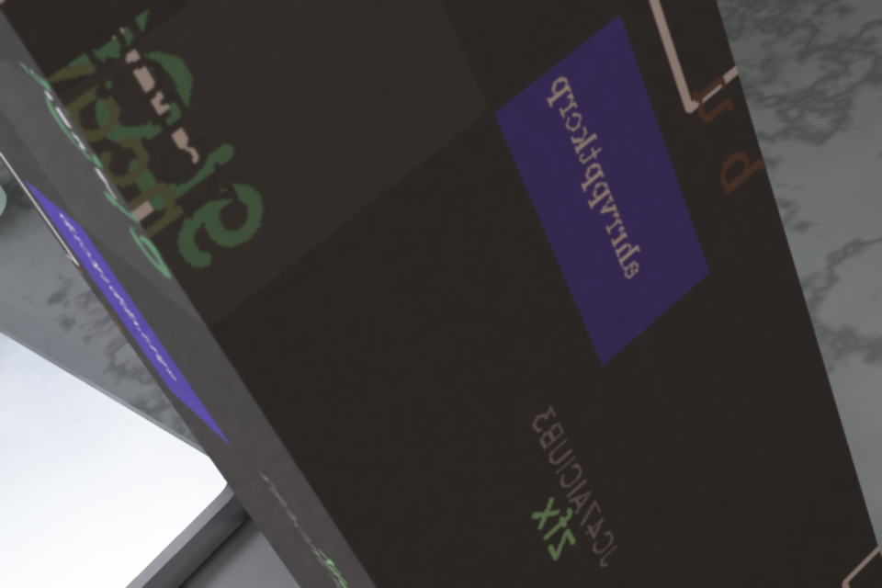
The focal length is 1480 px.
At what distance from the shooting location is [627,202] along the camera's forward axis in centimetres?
18.7

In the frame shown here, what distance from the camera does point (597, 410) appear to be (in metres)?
0.20

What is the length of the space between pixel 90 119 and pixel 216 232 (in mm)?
19

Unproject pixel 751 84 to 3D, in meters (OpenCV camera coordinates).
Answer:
(0.089, -0.060, 0.424)

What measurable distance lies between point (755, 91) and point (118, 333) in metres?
0.20

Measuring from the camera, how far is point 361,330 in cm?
17.0

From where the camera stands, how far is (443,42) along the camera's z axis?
0.531 feet

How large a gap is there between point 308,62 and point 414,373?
0.139ft

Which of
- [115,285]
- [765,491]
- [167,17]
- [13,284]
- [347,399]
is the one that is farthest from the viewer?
[13,284]

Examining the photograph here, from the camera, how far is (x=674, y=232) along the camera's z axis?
7.63 inches

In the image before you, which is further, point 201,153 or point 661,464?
point 661,464

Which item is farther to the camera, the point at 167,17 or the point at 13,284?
the point at 13,284

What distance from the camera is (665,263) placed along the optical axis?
19.5cm

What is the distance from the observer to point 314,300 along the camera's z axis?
0.16m

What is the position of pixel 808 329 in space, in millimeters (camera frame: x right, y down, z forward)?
(54, 5, 218)

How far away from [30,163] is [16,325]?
11.94 inches

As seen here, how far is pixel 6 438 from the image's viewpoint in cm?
41.0

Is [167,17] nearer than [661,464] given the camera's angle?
Yes

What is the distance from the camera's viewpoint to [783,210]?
378 mm

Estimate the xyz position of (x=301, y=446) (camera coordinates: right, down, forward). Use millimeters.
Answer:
(-16, 18, 171)

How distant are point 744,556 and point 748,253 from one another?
53 mm

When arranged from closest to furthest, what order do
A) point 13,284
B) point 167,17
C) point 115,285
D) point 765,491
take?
point 167,17 < point 115,285 < point 765,491 < point 13,284

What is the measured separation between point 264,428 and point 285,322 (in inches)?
0.64
